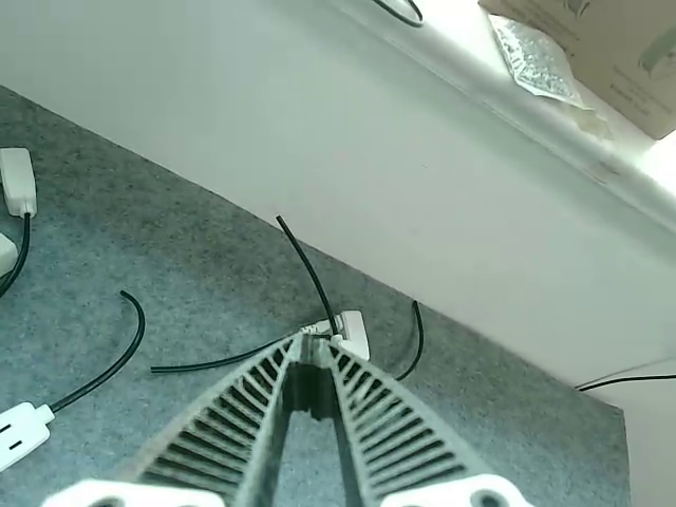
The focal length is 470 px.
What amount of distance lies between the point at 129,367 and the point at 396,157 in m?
0.27

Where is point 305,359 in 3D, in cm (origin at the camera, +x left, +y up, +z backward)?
(1.1, -2.6, -11.9)

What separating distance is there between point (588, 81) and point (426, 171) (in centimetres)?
13.7

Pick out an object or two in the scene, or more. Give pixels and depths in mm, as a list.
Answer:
- socket (22, 428): 297 mm
- white wall (316, 126): 394 mm

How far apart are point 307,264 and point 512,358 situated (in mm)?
278

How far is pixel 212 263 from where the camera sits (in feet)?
1.45

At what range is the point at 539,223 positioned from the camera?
419 mm

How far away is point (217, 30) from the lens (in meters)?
0.35

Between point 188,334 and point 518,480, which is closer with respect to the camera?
point 188,334

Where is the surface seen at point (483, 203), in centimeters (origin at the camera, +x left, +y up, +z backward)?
(-11.6, 4.5, -41.6)

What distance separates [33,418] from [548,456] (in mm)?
474

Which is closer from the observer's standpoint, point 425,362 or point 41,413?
point 41,413

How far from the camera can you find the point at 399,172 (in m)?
0.41

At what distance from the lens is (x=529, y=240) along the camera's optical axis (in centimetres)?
43.7

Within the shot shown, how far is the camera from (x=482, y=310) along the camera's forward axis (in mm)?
527

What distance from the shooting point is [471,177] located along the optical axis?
399mm

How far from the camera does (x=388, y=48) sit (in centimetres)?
32.9

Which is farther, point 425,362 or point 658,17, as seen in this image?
point 425,362
